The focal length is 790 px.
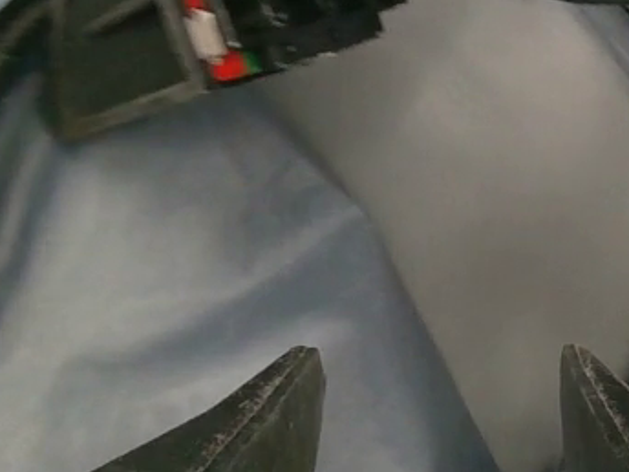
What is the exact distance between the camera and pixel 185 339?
0.856 ft

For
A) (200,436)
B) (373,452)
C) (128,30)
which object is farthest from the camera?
(373,452)

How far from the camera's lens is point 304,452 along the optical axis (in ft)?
0.434

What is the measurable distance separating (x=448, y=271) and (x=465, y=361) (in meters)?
0.034

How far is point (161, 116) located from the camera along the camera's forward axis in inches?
10.78

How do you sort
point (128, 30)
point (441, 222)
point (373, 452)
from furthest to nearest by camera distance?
1. point (441, 222)
2. point (373, 452)
3. point (128, 30)

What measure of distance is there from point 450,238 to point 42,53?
0.478 feet

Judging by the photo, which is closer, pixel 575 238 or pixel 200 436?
pixel 200 436

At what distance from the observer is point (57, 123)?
0.797ft

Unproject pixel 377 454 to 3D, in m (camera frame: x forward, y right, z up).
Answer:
(0.248, 0.020, -0.069)

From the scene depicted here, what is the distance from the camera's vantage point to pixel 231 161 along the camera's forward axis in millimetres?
276

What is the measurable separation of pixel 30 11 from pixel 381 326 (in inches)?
5.50

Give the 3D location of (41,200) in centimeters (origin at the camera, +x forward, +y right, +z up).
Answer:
(26.7, -8.2, 1.1)

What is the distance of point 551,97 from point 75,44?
0.561 feet

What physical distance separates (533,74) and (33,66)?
0.174 metres

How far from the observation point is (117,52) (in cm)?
21.9

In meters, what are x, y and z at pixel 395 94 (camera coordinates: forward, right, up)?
(0.302, 0.032, 0.054)

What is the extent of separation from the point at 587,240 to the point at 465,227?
0.162ft

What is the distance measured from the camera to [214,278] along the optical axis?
0.266 m

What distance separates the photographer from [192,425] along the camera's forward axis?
0.109 metres

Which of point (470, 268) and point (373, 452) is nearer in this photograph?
point (373, 452)

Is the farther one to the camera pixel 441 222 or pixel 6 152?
pixel 441 222

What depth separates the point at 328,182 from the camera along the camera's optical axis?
0.912 feet
